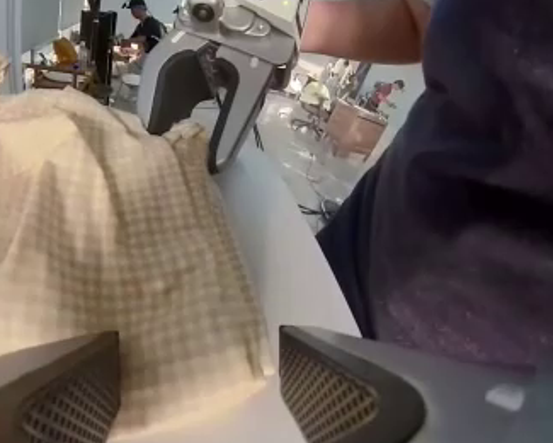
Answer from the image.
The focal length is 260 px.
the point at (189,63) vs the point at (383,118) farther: The point at (383,118)
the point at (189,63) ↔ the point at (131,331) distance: 0.20 metres
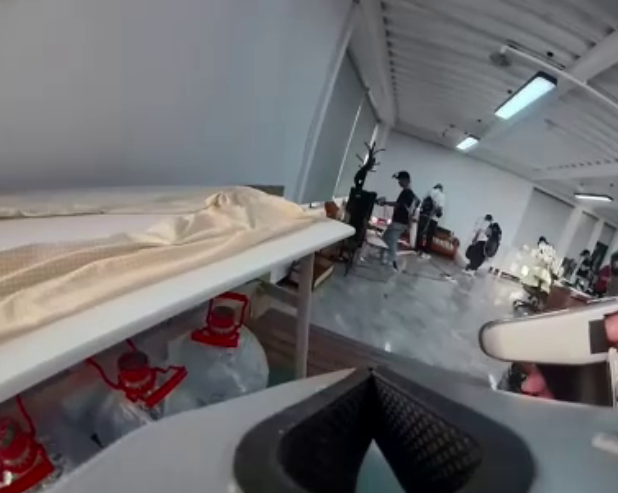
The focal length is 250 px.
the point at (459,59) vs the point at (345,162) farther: The point at (345,162)
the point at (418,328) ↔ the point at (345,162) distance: 2.74 metres
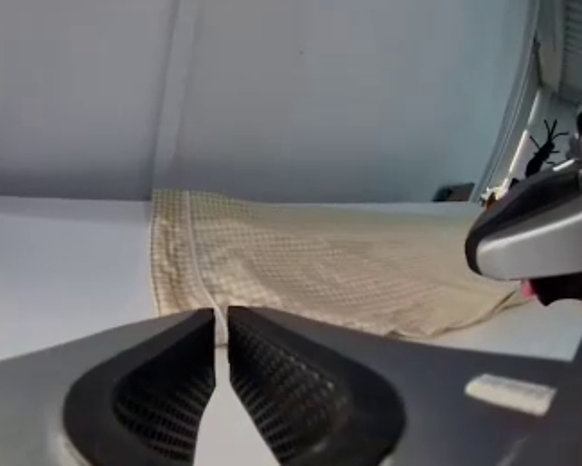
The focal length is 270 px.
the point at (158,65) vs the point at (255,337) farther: The point at (158,65)
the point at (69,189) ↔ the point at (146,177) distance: 0.10 metres
